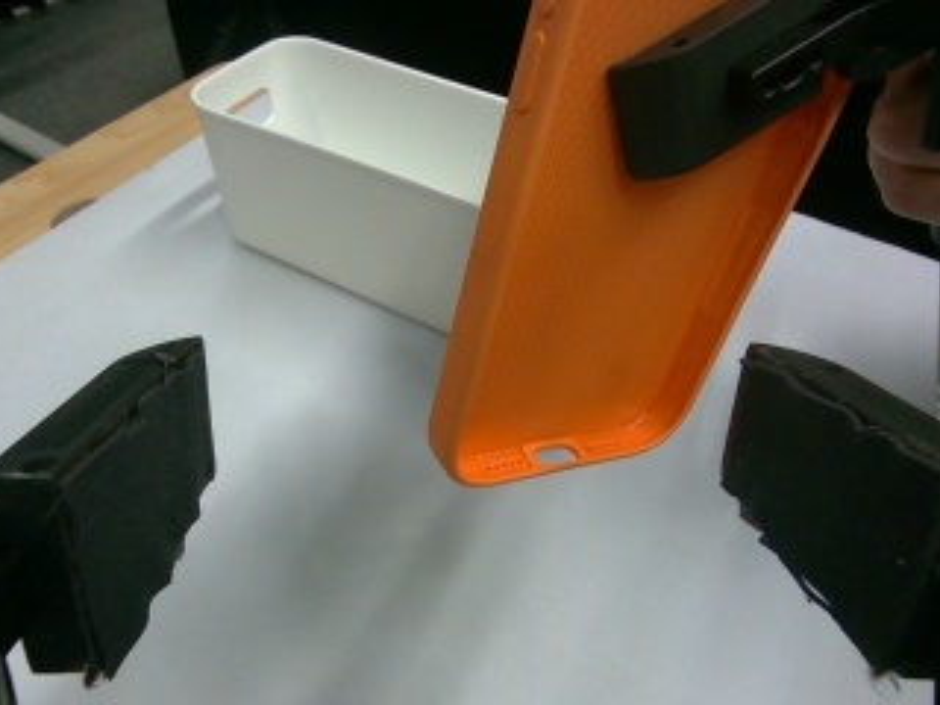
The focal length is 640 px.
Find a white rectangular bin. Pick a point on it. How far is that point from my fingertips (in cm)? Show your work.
Where the fingertips would meet: pixel (469, 390), depth ≈ 11.2 cm
White rectangular bin: pixel (356, 113), depth ≈ 38.7 cm
Ahead = object depth − fingertip depth = 38.7 − 11.2 = 27.5 cm
Right of the fingertips ≈ -4.2 cm
Down from the fingertips ≈ -15.2 cm
Total distance = √(ahead² + right² + down²) = √(27.5² + (-4.2)² + (-15.2)²) = 31.7 cm
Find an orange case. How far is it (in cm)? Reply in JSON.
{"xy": [615, 259], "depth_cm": 13.6}
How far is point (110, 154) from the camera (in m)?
0.49
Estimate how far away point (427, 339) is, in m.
0.35
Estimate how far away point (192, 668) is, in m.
0.23
